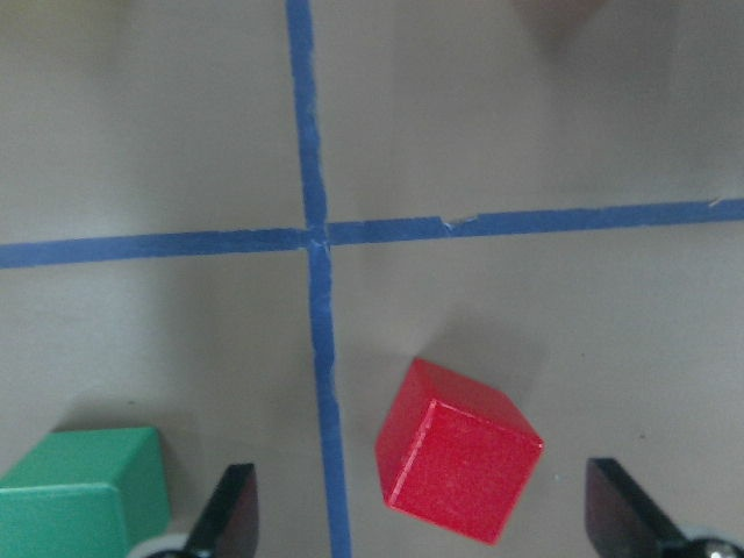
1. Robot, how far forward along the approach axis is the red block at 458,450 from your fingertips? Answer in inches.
~1.9 inches
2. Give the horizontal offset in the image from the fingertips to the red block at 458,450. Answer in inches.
Right: 0.8 inches
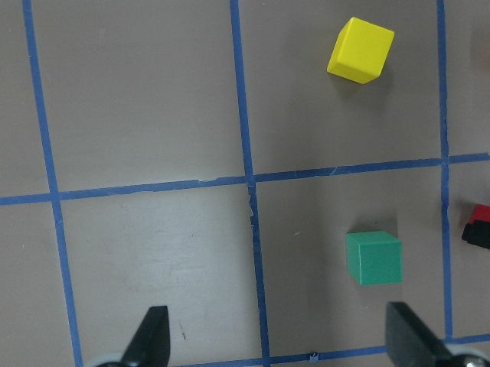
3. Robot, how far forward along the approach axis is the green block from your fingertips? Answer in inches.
~9.2 inches
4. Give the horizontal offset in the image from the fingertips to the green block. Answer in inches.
Right: 5.1 inches
